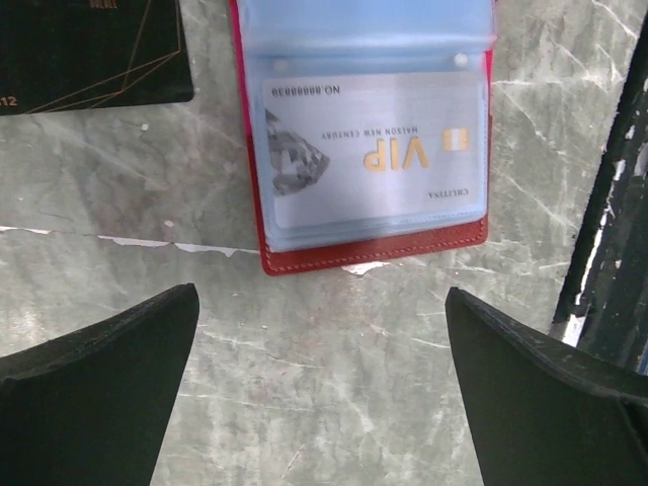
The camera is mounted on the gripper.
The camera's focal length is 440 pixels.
The distance between the lens and the point at <124, 187> is 16.4 cm.
Looking through the camera, the point at <469, 57> is about 17.2 cm away.
The camera is separated from the point at <464, 157> by 18.0 cm.
The distance from the camera to the point at <614, 289> exceeds that to the point at <455, 66> by 5.9 cm.
Going straight from the point at <559, 278> to the point at <455, 66> covers 12.4 cm.
The estimated depth of the point at <631, 268> from the camera is 22.9 cm.
